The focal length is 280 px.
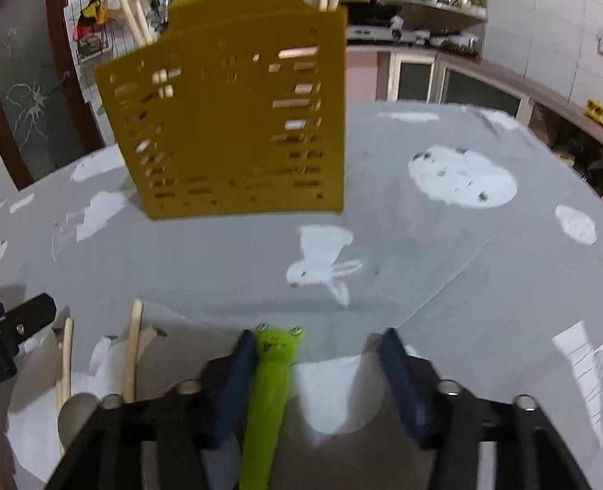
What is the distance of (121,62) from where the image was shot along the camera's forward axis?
0.11 meters

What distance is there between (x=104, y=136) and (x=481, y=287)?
5.434 feet

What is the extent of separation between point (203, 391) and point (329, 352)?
0.06 metres

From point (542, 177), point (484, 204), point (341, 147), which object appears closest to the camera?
point (341, 147)

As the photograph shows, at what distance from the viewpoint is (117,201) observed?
0.734 feet

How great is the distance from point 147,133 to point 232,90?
2.46 inches

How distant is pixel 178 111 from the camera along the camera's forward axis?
0.452 feet

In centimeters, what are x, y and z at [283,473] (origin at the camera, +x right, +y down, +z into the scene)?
(-0.9, 9.0, 8.3)

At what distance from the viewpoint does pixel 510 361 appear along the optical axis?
10.2cm

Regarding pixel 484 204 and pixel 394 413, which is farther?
pixel 484 204

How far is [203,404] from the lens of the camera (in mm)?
69

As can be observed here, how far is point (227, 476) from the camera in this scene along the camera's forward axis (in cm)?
8.0

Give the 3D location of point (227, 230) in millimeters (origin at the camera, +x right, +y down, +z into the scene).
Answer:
(-49, -10, 182)

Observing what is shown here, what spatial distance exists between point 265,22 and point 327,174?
9.8 centimetres

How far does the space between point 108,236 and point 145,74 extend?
13.4cm

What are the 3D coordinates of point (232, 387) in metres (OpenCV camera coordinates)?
(-0.023, 0.045, 0.080)

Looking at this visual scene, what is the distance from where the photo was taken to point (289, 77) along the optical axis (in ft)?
0.41

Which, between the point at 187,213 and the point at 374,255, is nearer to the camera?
the point at 374,255

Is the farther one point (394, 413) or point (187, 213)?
point (187, 213)

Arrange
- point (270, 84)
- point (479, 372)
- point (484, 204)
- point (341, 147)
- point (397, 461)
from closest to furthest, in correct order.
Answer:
1. point (397, 461)
2. point (479, 372)
3. point (270, 84)
4. point (341, 147)
5. point (484, 204)

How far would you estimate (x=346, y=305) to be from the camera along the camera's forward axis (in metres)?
0.14

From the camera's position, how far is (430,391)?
0.07 metres

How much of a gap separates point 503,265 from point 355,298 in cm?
10.1
